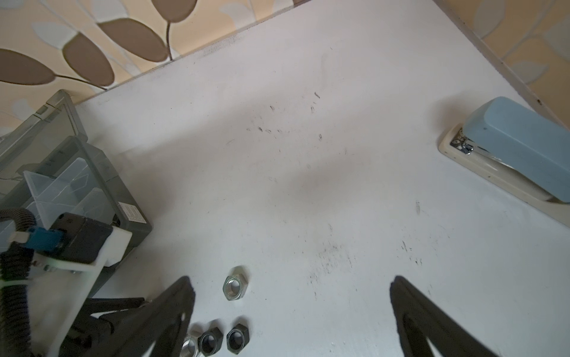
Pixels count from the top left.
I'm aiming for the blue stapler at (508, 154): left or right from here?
Easy: right.
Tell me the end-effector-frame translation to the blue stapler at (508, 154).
You'd move 7.9 inches to the right, 0.8 inches up and 4.4 inches forward.
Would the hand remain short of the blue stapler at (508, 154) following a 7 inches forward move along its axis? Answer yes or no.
No
